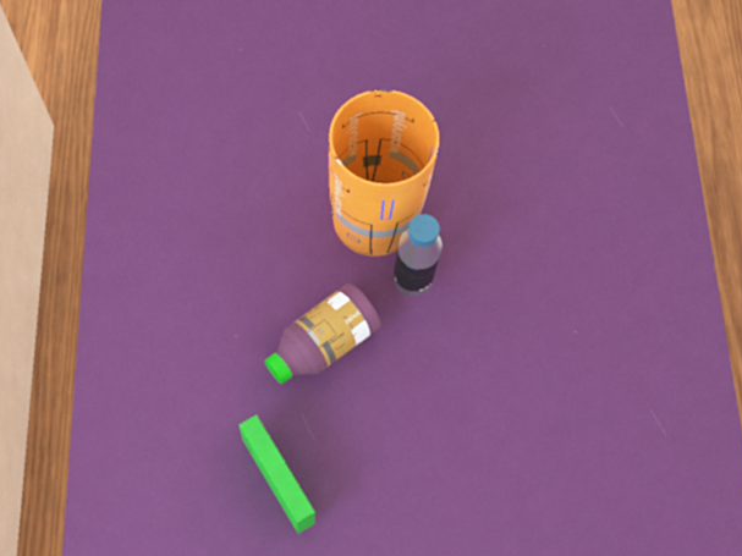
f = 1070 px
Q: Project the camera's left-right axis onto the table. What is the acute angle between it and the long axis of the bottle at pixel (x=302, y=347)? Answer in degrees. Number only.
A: 39
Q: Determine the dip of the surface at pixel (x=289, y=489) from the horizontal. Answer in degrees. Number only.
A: 0
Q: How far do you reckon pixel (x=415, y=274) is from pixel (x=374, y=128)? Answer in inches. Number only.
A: 6.2
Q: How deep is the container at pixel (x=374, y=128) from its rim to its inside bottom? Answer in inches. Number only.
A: 7.0
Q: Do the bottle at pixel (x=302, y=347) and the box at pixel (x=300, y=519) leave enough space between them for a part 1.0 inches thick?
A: yep
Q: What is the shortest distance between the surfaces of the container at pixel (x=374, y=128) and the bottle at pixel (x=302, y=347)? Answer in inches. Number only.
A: 2.0
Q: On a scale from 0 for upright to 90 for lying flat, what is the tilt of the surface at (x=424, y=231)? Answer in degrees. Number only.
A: 90
